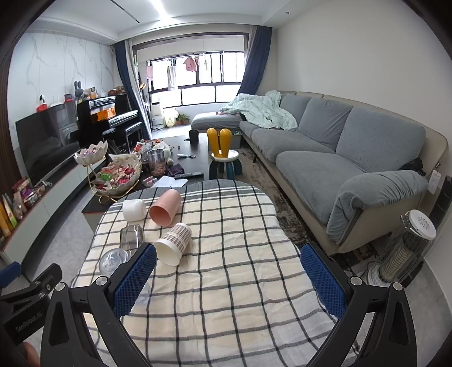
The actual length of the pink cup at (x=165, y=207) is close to 12.1 centimeters.
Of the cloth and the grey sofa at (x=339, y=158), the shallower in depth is the cloth.
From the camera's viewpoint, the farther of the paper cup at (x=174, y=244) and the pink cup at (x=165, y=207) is the pink cup.
